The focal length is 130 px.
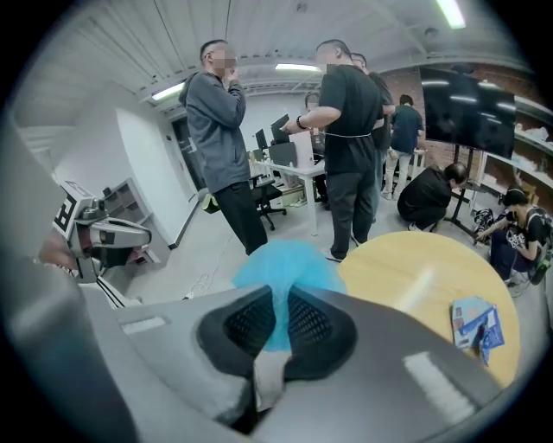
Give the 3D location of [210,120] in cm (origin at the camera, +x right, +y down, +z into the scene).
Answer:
(-36.0, -50.4, 54.2)

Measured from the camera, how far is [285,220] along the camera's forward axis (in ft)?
6.175

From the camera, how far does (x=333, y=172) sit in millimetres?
768

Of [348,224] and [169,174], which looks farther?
[169,174]

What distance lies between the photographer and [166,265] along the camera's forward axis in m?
1.509

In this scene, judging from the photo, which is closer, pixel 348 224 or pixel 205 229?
pixel 348 224

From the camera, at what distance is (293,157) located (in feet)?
3.853

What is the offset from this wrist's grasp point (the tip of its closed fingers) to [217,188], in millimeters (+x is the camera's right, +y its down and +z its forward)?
(-337, -216, 567)

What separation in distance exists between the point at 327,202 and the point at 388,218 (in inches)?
37.11

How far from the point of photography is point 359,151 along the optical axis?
0.652 metres

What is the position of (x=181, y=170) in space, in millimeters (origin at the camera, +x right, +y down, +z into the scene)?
(-2709, -1310, 2986)

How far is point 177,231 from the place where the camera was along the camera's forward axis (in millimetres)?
2046

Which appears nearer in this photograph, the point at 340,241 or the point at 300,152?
the point at 340,241

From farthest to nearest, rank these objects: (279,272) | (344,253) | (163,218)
(163,218) > (344,253) > (279,272)

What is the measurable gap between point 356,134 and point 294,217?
4.565ft

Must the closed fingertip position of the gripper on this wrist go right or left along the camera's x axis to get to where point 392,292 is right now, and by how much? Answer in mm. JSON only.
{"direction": "right", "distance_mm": 266}

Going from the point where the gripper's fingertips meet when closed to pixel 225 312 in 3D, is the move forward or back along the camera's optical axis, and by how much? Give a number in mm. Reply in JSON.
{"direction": "back", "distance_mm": 49}

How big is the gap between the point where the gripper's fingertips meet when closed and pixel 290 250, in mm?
30

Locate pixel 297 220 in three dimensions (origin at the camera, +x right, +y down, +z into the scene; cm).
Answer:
(25.3, 3.5, 182.0)

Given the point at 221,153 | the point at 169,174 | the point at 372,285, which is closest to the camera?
the point at 372,285

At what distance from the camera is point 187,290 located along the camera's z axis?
44.08 inches

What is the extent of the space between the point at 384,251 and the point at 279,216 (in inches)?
67.31

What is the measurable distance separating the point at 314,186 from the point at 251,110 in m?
3.291

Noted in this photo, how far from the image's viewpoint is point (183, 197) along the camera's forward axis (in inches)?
107.57

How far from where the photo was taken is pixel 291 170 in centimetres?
127.4

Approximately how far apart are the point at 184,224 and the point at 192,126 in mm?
2422

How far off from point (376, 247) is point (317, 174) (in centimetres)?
92.8
